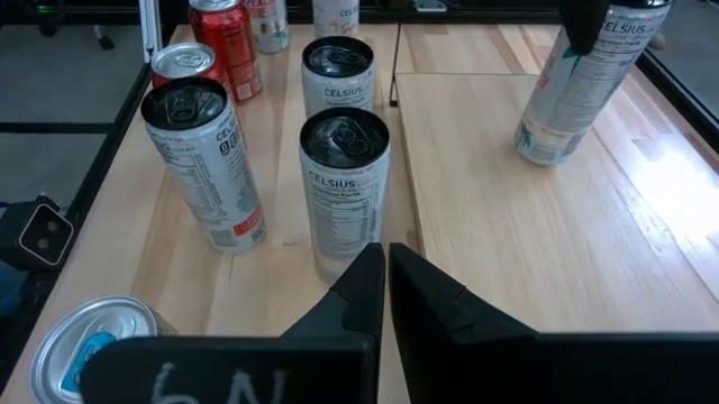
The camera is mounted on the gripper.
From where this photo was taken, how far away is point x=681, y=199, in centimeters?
40.0

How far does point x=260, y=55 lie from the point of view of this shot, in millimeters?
548

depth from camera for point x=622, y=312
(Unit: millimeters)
274

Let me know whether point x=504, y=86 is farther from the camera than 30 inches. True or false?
False.

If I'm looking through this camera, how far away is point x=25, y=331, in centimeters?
29.2

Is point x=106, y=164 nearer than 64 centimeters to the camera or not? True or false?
True.

